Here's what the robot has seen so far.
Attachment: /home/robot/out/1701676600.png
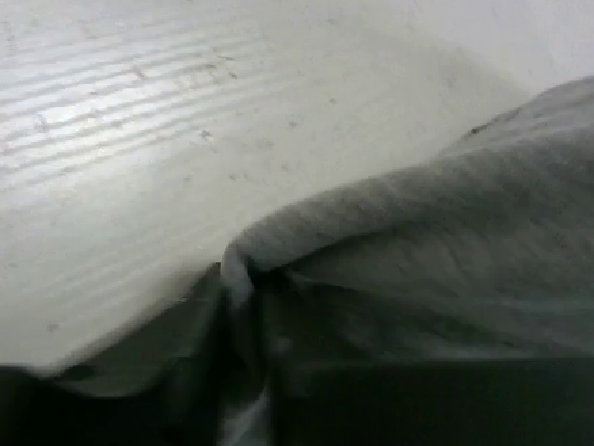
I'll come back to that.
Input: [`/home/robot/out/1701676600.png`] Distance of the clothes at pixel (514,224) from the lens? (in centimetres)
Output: 12.4
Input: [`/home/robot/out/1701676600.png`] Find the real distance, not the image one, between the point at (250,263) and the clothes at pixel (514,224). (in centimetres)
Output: 6.6
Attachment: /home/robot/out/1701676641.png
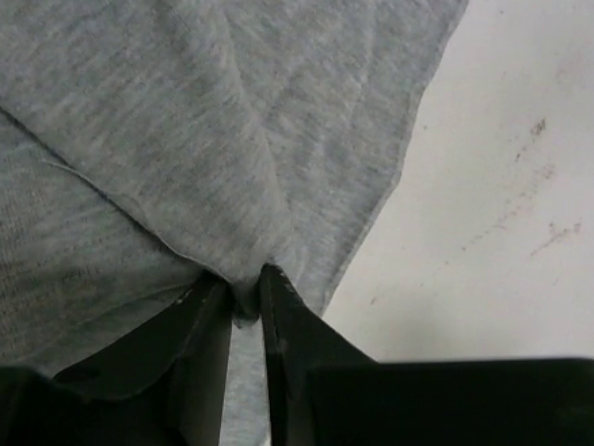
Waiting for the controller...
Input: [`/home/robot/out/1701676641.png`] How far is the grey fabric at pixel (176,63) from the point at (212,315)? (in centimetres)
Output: 5.5
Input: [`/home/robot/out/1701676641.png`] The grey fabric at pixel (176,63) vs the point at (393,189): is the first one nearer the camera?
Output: yes
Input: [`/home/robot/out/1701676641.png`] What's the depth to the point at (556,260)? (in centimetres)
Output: 31.5
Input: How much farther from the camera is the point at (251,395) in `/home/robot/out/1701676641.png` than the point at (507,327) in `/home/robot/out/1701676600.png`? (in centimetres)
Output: 4.2
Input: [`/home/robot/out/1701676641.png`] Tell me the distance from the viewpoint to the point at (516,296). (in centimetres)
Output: 29.6
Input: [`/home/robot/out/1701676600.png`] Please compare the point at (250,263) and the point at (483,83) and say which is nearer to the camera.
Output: point at (250,263)
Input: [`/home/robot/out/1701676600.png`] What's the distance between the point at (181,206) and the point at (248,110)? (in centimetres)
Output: 3.8
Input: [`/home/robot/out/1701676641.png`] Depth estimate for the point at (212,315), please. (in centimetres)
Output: 11.0
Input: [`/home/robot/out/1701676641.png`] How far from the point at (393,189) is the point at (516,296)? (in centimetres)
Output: 14.3
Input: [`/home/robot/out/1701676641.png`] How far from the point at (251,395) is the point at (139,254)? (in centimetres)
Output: 7.8
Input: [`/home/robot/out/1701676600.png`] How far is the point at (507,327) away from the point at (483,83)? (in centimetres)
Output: 12.3
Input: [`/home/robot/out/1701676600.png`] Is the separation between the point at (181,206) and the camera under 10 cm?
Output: no
